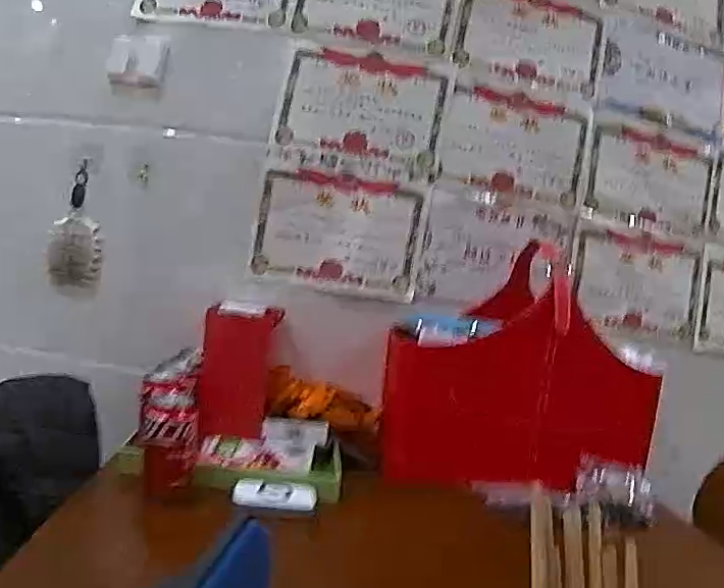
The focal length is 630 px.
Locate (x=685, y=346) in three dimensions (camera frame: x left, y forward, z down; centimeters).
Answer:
(-60.4, 106.8, 9.5)

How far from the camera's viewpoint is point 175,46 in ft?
3.217

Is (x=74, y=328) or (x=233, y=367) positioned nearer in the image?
(x=233, y=367)

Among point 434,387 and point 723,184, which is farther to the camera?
point 723,184

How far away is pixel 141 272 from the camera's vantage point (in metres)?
1.000

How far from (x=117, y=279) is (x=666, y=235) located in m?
0.967

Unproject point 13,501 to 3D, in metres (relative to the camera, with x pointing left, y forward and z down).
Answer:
(0.395, 0.588, 0.209)

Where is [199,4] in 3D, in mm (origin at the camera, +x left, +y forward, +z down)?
(300, 978, -491)

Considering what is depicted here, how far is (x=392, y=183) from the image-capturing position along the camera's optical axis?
3.337 ft

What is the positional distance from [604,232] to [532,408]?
1.261 feet

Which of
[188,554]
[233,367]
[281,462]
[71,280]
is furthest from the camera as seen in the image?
[71,280]

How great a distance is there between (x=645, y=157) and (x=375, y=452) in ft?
2.308

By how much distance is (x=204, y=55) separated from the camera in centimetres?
98.5

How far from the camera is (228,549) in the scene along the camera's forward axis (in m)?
0.100

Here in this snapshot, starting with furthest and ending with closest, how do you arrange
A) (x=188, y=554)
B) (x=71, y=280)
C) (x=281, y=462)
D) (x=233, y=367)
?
(x=71, y=280) > (x=233, y=367) > (x=281, y=462) > (x=188, y=554)

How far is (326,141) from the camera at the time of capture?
39.61 inches

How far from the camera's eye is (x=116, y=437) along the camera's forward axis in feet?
3.310

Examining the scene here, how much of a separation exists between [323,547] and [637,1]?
106.8 cm

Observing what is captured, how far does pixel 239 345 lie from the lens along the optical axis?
0.875 meters

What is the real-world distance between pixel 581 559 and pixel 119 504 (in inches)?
22.30

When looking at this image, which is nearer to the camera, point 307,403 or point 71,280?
point 307,403

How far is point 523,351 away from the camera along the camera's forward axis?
2.734ft

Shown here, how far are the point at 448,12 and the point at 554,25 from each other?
0.192m
